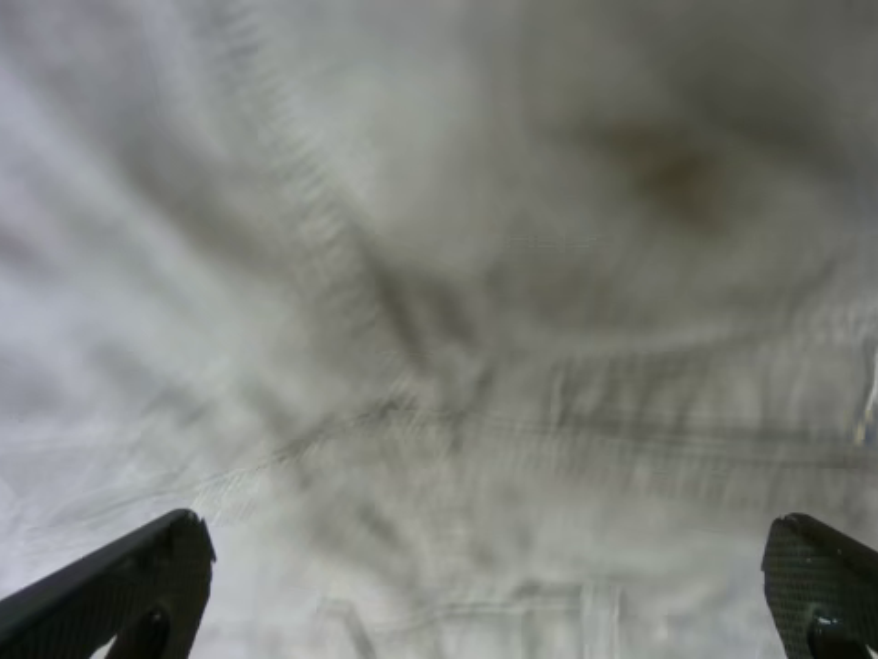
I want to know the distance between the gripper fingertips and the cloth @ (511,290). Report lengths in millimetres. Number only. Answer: 60
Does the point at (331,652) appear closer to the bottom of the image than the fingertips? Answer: yes
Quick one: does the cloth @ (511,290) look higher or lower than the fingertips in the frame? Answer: higher
